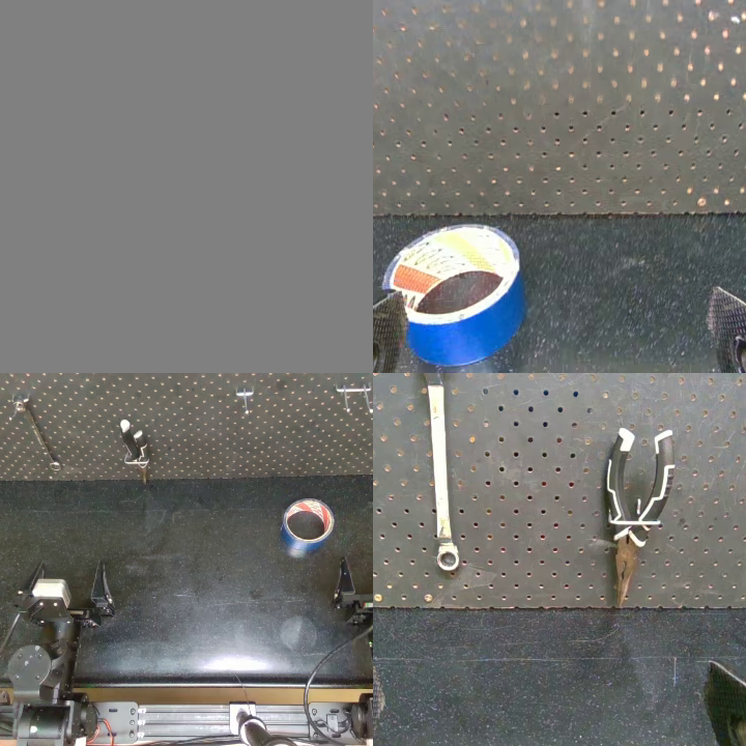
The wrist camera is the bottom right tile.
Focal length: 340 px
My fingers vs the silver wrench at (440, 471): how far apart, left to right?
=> The sideways correction needed to align the end effector with the silver wrench at (440, 471) is 9.9 cm left.
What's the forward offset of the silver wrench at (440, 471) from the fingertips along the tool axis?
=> Only counting the approach direction, the silver wrench at (440, 471) is forward of the fingertip plane by 22.6 cm.
